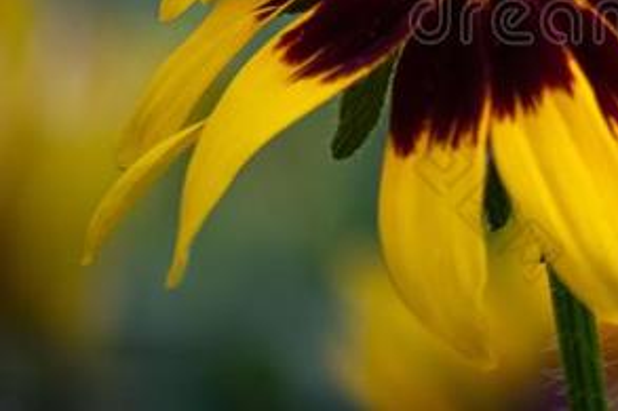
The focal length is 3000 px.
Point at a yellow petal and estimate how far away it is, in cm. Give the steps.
Location: (249, 129)
Edges: (169, 283), (355, 17)
Span in the image = √((355 - 169)² + (283 - 17)²) = 325 px
Real span ≈ 2.8 cm
Distance from the camera = focal length · real span / span in the image = 3000 · 2.8 / 325 = 25.8 cm
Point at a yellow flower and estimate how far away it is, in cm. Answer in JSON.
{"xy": [549, 64], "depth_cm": 26.1}
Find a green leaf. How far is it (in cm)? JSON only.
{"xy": [361, 110], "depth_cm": 26.6}
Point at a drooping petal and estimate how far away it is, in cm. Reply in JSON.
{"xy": [294, 85], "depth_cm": 25.9}
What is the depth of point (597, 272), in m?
0.24
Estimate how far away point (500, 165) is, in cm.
25.2
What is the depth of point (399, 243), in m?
0.25
